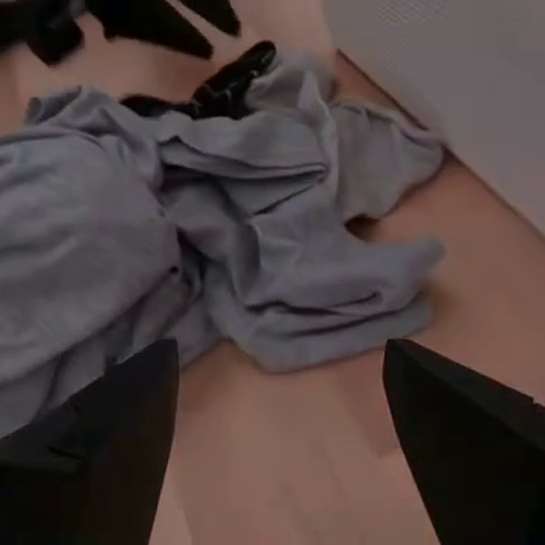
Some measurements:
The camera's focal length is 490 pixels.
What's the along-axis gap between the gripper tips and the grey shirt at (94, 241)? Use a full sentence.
Projected onto the approach axis, the distance from the fingertips to the grey shirt at (94, 241) comes to 3.9 inches.
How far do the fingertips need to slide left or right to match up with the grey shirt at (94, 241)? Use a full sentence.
The left-right offset of the grey shirt at (94, 241) with respect to the end effector is 2.7 inches to the left.
